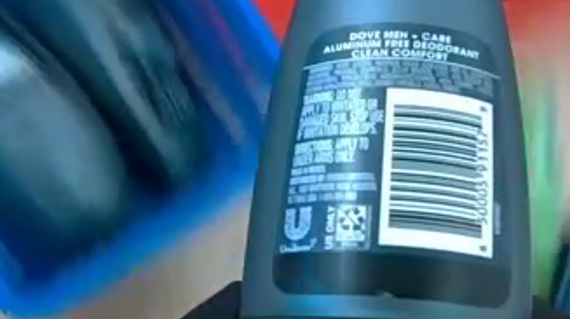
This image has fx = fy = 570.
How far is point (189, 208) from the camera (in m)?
0.19
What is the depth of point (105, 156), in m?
0.18
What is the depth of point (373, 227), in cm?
7.7
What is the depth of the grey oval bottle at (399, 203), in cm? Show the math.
Real span ≈ 4.2 cm
Opposite edges: (253, 203), (527, 203)
Span in pixels = 527 − 253 = 274 px
Depth = focal length × real span ÷ span in pixels = 570 × 4.2 ÷ 274 = 8.7 cm
